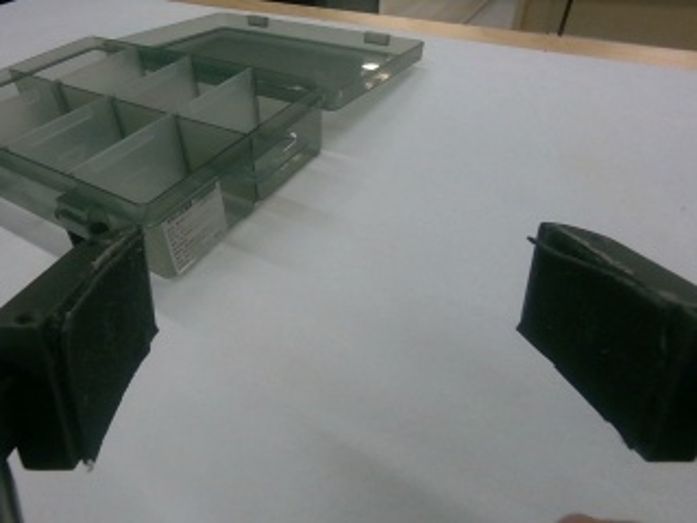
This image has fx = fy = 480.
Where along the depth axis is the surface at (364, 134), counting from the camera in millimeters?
294
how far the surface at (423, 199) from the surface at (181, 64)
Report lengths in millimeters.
167
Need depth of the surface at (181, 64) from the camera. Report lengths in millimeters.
278
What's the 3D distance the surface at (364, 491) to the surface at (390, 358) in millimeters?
48
